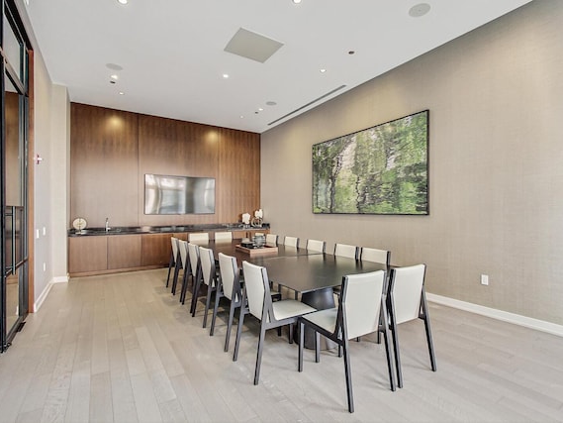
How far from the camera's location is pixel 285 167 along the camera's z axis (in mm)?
7401

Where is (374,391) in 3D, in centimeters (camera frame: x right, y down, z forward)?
(66, 127, 210)

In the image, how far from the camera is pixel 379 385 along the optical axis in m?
2.17

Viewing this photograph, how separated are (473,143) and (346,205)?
7.61ft

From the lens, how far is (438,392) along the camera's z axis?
6.78 ft

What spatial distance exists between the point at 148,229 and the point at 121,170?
137cm

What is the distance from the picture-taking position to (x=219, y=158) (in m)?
7.80

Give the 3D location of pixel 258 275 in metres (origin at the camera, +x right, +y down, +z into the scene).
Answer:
(-0.17, 0.50, 2.35)

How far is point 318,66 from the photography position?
14.6 ft

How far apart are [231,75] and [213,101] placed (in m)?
1.28

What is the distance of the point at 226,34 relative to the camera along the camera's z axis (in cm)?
365

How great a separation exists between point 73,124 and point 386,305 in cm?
672

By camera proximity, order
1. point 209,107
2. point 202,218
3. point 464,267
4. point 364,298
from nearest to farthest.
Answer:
point 364,298 → point 464,267 → point 209,107 → point 202,218

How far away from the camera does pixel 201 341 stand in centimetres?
299

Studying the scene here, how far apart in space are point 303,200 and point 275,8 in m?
4.11

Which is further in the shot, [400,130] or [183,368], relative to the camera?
[400,130]

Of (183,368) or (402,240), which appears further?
(402,240)

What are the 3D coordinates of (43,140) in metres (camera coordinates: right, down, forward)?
(-3.28, -0.99, 4.34)

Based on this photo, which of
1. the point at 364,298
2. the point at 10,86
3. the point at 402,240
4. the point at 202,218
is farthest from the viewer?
the point at 202,218

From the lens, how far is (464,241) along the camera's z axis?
3.75m

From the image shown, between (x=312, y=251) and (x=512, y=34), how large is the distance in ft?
11.5

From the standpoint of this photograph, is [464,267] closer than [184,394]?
No

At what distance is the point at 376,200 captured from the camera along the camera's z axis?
489cm
